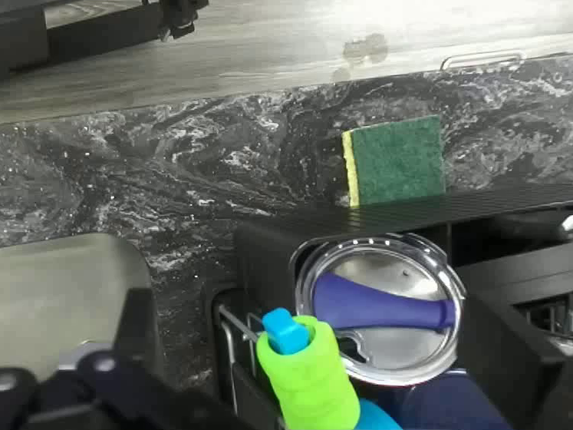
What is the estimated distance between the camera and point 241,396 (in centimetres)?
37.4

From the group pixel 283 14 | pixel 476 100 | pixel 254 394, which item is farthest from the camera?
pixel 283 14

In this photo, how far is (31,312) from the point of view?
0.524 metres

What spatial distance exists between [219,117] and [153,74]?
22.8 centimetres

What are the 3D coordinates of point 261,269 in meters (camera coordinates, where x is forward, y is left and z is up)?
(0.361, 0.017, -0.035)

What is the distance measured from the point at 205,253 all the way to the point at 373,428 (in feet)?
0.672

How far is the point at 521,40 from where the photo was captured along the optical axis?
2.457 ft

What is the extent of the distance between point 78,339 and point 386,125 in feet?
1.174

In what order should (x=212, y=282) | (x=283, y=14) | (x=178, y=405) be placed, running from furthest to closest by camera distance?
(x=283, y=14) > (x=212, y=282) > (x=178, y=405)

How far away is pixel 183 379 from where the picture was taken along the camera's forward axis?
0.444 meters

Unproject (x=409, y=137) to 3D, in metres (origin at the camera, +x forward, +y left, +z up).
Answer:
(0.493, -0.101, 0.065)

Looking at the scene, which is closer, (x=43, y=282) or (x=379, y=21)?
(x=43, y=282)

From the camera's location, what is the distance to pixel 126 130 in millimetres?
409

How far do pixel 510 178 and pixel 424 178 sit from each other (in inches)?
3.43

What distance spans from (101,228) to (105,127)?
7.4 cm

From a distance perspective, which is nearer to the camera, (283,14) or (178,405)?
(178,405)

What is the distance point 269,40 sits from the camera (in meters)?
0.663

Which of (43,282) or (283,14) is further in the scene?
(283,14)

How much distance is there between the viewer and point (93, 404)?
4.02 inches

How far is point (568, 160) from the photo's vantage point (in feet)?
1.817

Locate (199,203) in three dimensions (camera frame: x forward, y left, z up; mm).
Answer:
(434, 68, 9)

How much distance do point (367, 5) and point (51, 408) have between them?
669 mm

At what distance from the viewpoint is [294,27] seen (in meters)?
0.671
